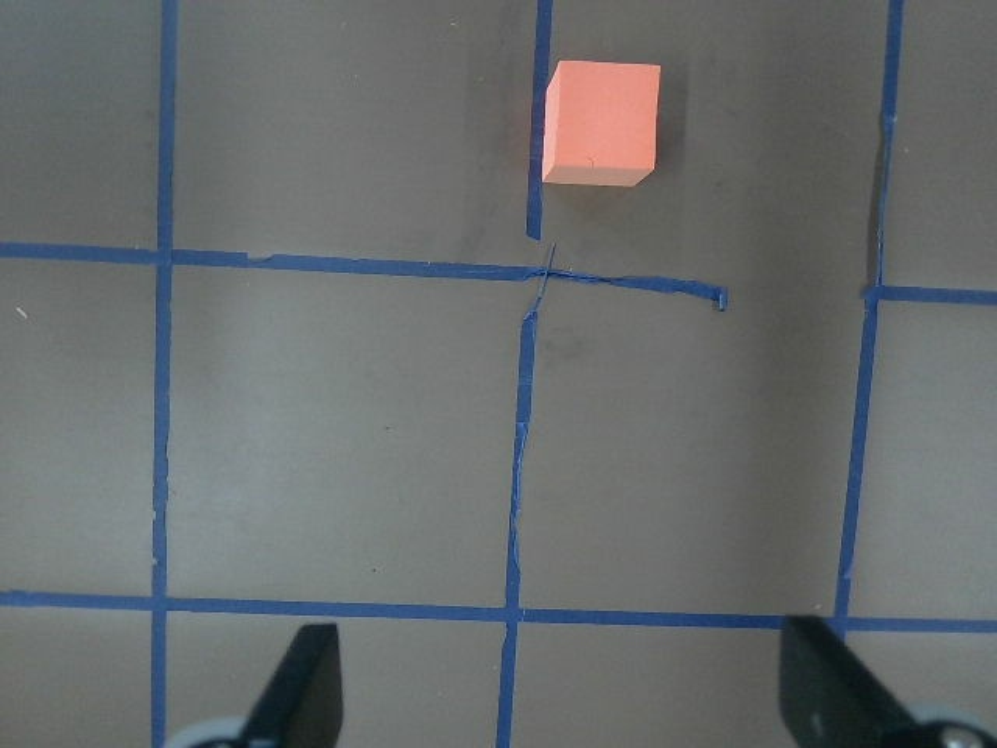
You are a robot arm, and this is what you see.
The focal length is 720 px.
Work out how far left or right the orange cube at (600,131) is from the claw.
Best guess: 4.4 centimeters right.
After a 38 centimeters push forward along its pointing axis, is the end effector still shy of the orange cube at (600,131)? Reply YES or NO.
NO.
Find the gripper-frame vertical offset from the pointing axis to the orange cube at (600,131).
The gripper should go 17.3 centimeters up.
